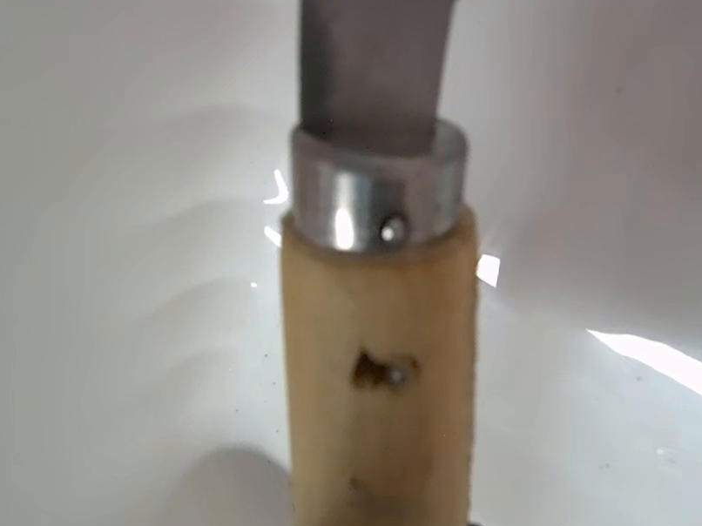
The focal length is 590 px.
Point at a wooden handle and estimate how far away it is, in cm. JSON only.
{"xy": [377, 313], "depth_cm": 5.6}
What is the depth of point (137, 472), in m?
0.151
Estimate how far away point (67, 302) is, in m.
0.113
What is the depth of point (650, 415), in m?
0.120
